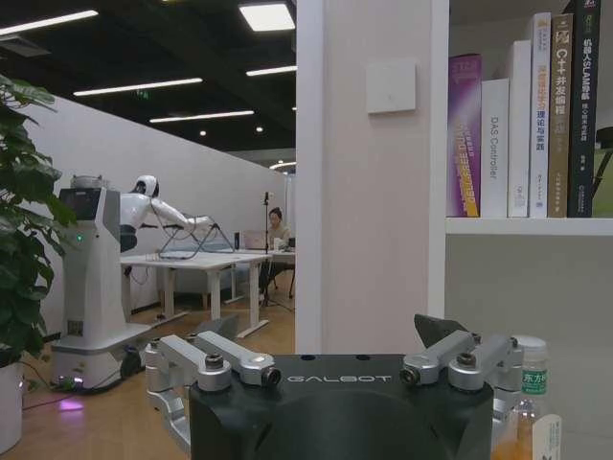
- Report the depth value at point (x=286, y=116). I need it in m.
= 7.05
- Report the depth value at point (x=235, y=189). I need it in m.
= 5.88
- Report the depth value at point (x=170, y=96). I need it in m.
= 7.03
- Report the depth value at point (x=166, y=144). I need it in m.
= 4.61
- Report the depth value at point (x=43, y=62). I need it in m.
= 6.39
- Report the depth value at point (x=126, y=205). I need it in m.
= 2.63
